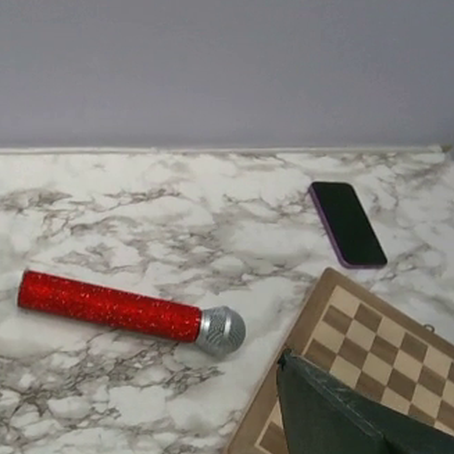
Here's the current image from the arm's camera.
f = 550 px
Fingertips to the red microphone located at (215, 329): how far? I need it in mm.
404 mm
